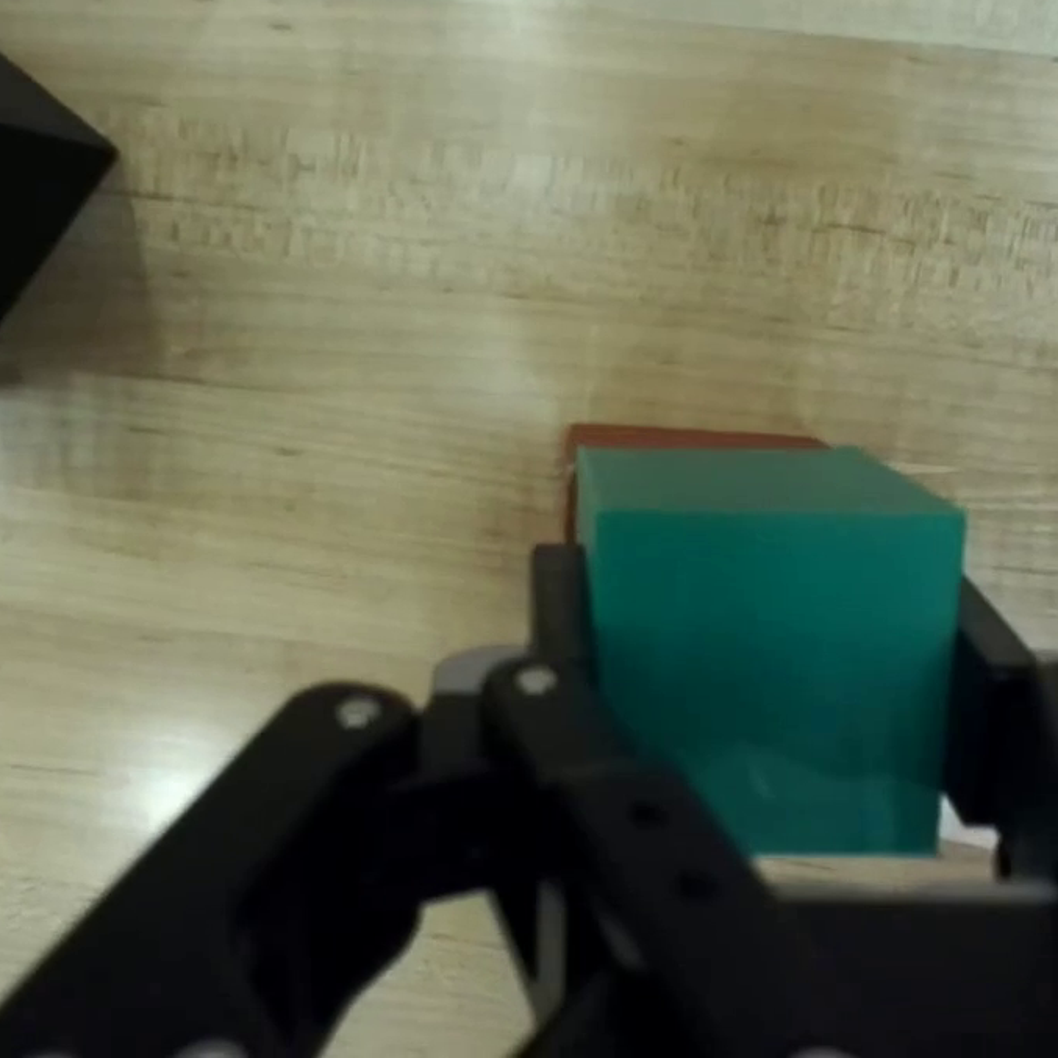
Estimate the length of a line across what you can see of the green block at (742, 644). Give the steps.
Physical span ≈ 4.5 cm
Edges: (590, 636), (954, 656)
Span in pixels = √((954 − 590)² + (656 − 636)²) = 365 px
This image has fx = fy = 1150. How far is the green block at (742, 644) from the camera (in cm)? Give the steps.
Distance from the camera = focal length × physical span / span in pixels = 1150 × 4.5 / 365 = 14.2 cm
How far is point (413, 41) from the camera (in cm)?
22.3
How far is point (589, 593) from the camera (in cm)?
14.6
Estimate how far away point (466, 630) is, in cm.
24.6
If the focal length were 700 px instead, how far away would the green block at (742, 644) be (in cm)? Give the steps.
Distance from the camera = focal length × physical span / span in pixels = 700 × 4.5 / 365 = 8.6 cm
